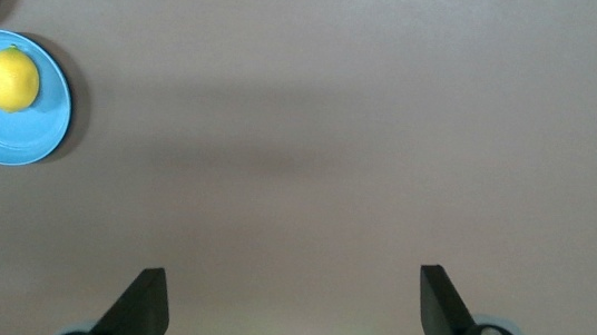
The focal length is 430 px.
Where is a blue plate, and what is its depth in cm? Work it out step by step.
Pixel: (17, 138)
Endpoints: (17, 35), (17, 164)
Size in pixels = 164 - 35 = 129 px
Physical size ≈ 19.2 cm
Depth = focal length * physical size / size in pixels = 430 * 19.2 / 129 = 64.0 cm
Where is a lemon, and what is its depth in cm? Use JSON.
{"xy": [10, 74], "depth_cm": 57.1}
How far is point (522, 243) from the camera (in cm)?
64.5
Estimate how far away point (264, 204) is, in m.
0.658
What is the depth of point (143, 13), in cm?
60.8
